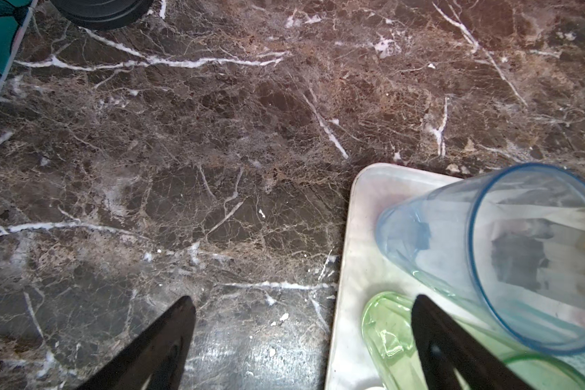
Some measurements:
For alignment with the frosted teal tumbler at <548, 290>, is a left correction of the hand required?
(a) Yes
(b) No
(b) No
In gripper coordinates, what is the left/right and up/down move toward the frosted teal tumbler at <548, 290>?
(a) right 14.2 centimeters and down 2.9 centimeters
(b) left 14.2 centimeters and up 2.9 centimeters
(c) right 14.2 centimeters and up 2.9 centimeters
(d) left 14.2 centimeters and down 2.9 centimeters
(a) right 14.2 centimeters and down 2.9 centimeters
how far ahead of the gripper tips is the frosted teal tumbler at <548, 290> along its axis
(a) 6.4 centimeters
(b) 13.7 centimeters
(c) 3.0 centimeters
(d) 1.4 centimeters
(c) 3.0 centimeters
